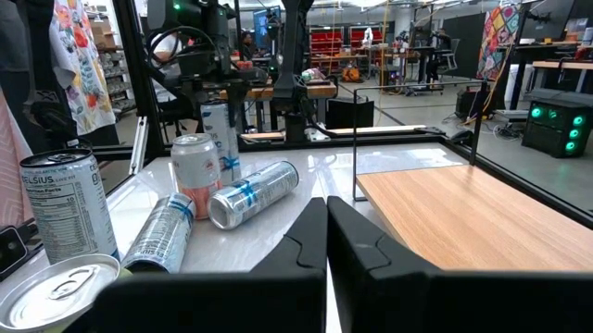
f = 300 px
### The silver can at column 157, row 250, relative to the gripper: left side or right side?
Going by the photo, left.

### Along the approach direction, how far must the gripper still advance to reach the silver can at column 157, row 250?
It's 16.7 cm.

